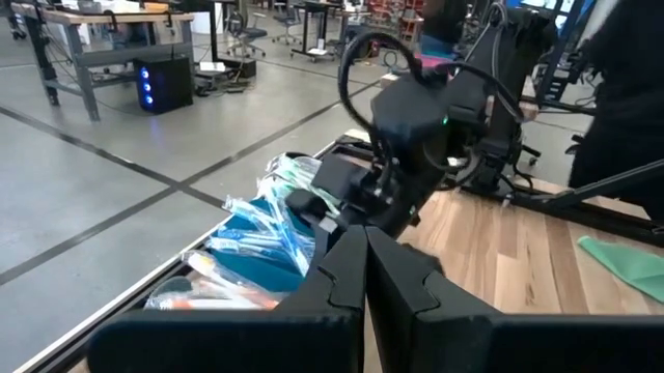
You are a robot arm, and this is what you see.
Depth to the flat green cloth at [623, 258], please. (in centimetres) 62 cm.
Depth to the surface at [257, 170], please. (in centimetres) 253 cm.
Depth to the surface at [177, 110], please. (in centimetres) 342 cm.
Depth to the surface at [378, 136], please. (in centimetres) 29 cm.
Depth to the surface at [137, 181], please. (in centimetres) 224 cm.
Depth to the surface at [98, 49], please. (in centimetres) 317 cm.
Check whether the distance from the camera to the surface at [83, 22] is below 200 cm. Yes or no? No.
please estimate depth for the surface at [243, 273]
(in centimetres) 42 cm.
